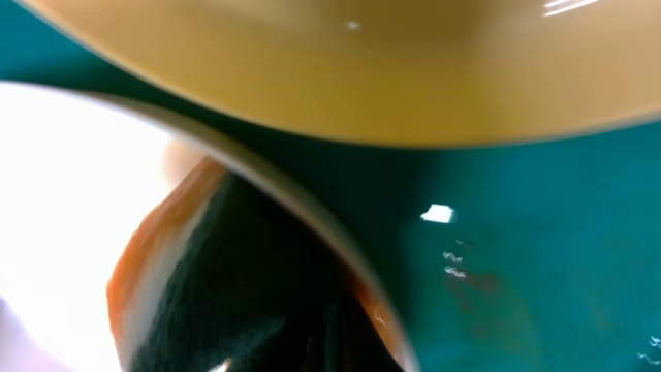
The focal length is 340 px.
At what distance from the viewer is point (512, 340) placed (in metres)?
0.113

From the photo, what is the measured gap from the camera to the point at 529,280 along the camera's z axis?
0.337 ft

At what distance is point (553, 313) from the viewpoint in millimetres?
105

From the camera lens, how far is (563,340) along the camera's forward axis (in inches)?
4.24

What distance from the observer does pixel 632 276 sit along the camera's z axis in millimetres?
92

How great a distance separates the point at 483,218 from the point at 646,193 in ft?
0.123

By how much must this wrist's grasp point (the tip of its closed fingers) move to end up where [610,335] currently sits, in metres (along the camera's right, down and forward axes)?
(0.087, 0.011, 0.007)

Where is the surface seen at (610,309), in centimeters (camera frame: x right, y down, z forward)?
(8.4, 3.7, 9.8)

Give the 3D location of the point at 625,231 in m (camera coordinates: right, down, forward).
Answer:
(0.079, 0.013, 0.088)

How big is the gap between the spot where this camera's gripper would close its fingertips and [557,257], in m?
0.069

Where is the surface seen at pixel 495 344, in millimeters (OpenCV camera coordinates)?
(58, 55, 115)

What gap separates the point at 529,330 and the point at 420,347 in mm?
36

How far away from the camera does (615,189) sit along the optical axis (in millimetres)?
85

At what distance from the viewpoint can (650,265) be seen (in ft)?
0.290

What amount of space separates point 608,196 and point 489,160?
0.099ft

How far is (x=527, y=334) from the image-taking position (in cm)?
11.1

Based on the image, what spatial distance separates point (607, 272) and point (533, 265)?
18 mm

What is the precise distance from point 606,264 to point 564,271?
0.010 m

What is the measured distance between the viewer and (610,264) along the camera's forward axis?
93 mm

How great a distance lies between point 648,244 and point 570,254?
17 mm
